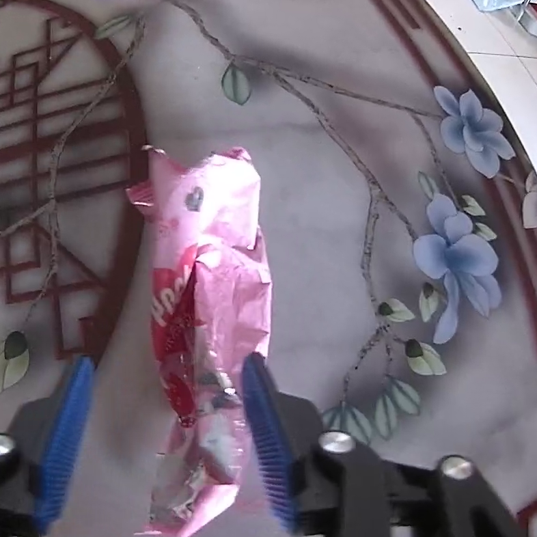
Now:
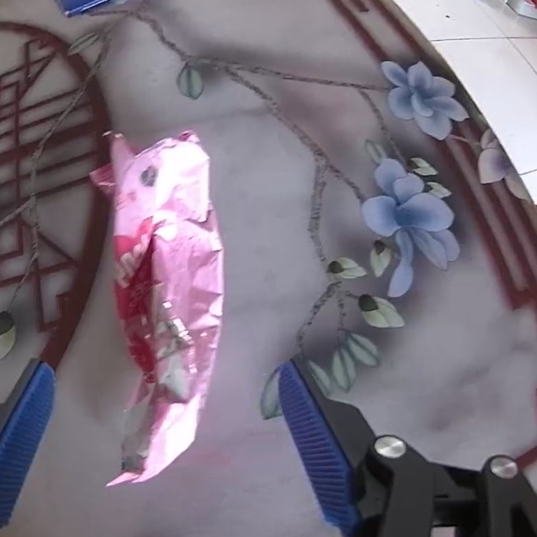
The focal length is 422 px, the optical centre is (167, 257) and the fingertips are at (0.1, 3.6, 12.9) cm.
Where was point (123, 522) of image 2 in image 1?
out of view
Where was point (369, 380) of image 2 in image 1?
[408, 429]
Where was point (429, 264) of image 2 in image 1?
[473, 310]
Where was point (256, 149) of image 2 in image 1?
[308, 171]
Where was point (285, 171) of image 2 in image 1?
[337, 199]
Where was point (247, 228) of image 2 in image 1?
[296, 259]
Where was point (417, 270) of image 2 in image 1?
[462, 317]
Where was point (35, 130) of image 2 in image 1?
[55, 122]
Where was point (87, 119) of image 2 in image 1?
[116, 115]
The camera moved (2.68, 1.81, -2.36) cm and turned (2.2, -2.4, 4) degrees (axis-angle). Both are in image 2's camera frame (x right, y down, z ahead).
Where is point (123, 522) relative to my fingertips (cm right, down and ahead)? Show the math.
Same point in image 1: out of view, so can't triangulate
Depth by eye ≈ 16.4 cm
Right of the camera ≈ -2.0 cm
Down from the camera ≈ 12.1 cm
From the fingertips = (right, down, depth) - fingertips = (-2.0, 12.1, 16.4) - (0.1, 3.6, 12.9) = (-2.1, 8.5, 3.5) cm
Is that point where the fingertips would close? no
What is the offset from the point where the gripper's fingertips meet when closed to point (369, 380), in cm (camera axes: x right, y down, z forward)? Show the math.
Same point in image 1: (408, 429)
Lens distortion: too large to triangulate
Depth by eye ≈ 16.8 cm
Right of the camera ≈ 9.1 cm
Down from the camera ≈ 5.5 cm
From the fingertips = (right, down, depth) - fingertips = (9.1, 5.5, 16.8) - (0.1, 3.6, 12.9) = (9.0, 1.9, 3.9) cm
Is that point where the fingertips would close? no
